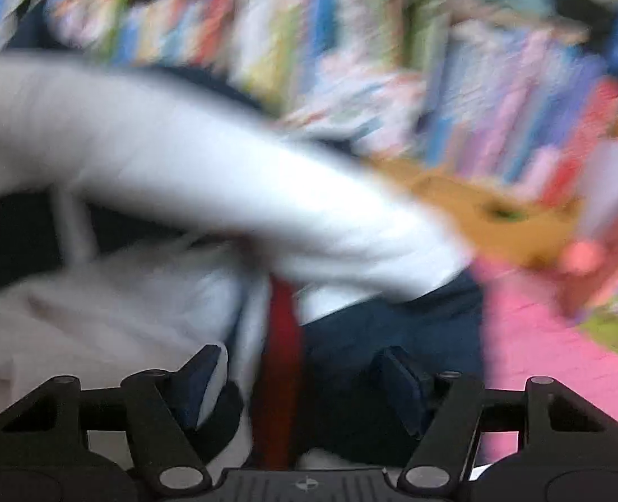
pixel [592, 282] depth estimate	386 millimeters
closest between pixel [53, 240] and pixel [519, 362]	pixel [53, 240]
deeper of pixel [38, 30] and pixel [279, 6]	pixel [279, 6]
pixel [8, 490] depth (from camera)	43 millimeters
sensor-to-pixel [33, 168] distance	156 millimeters
